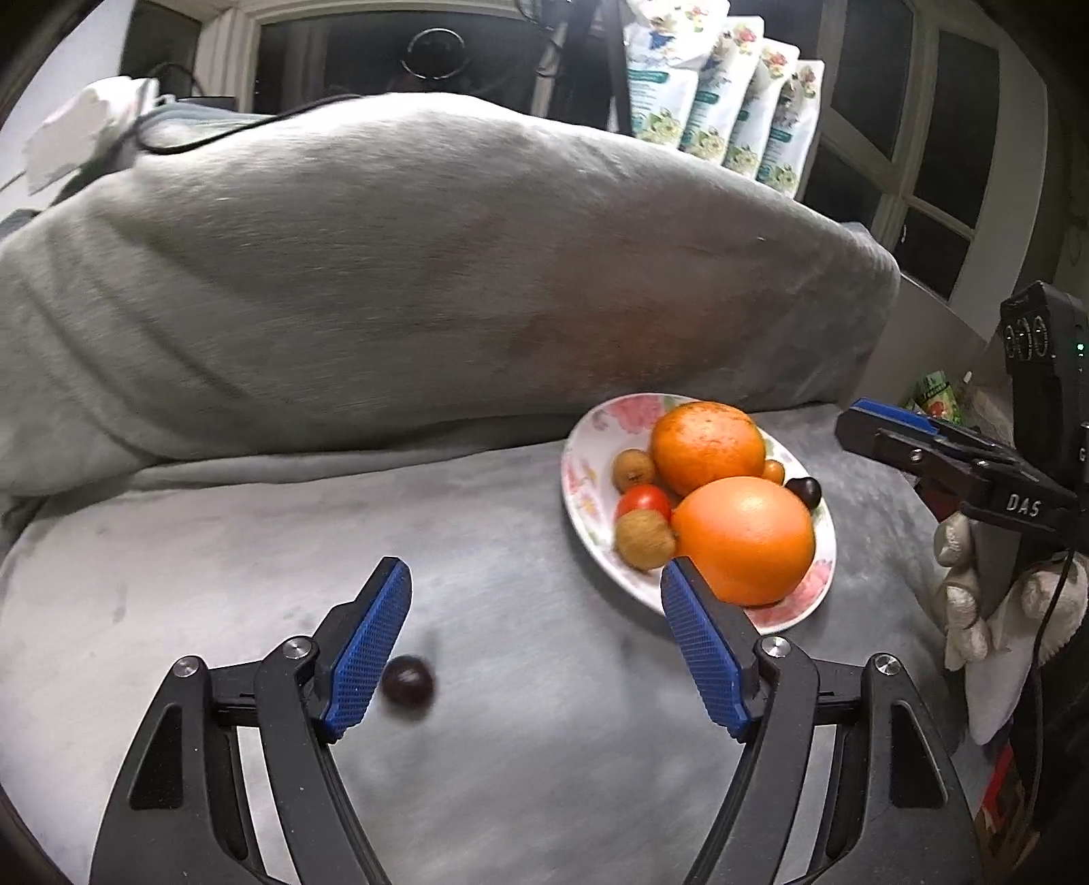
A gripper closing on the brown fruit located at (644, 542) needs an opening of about 2.6 centimetres.
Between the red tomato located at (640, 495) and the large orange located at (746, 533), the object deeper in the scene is the red tomato.
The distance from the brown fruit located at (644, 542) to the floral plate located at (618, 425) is 10.1 centimetres.
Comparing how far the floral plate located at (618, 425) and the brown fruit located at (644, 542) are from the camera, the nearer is the brown fruit.
